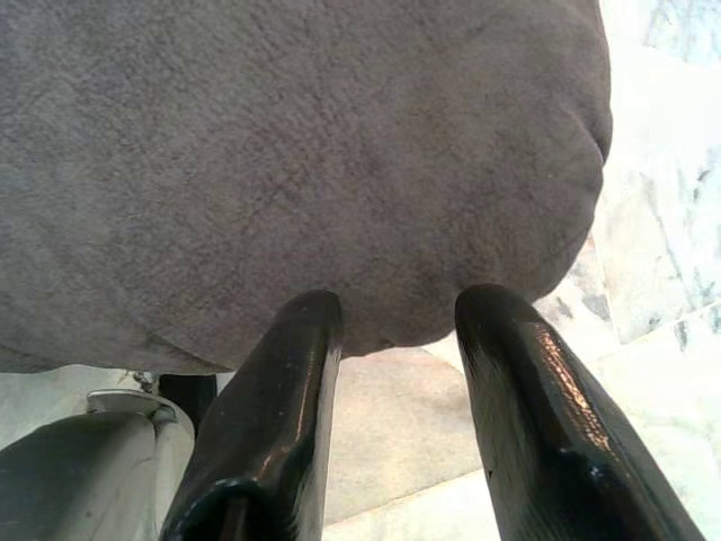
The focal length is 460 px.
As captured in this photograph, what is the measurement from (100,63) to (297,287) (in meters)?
0.07

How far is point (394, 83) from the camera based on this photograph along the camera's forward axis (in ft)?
0.34

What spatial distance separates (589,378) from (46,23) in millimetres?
135

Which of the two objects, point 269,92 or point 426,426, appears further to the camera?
point 426,426

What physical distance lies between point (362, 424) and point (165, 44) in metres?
0.60

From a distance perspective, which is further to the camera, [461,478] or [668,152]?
[668,152]

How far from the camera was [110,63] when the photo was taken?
10.4 cm

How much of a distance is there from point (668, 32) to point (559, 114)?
40.96 inches

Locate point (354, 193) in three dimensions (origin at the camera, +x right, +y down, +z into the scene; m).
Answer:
(-0.002, -0.018, 0.112)

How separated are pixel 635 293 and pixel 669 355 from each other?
0.390 feet

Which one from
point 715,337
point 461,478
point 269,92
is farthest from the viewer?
point 715,337

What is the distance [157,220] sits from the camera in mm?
108

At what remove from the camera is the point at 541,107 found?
111 mm

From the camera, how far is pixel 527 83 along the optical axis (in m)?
0.11

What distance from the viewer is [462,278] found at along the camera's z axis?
4.76 inches

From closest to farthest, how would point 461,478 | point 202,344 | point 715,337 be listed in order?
point 202,344 → point 461,478 → point 715,337

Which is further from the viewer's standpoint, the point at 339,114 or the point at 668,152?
the point at 668,152

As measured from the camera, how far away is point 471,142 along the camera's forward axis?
116 mm

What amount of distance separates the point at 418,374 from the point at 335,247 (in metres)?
0.58

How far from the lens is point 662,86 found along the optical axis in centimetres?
86.3

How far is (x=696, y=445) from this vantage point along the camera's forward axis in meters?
0.75

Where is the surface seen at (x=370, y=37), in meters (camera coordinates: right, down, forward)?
(0.002, -0.056, 0.111)

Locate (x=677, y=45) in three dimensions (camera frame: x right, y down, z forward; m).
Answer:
(0.620, -0.429, 0.884)
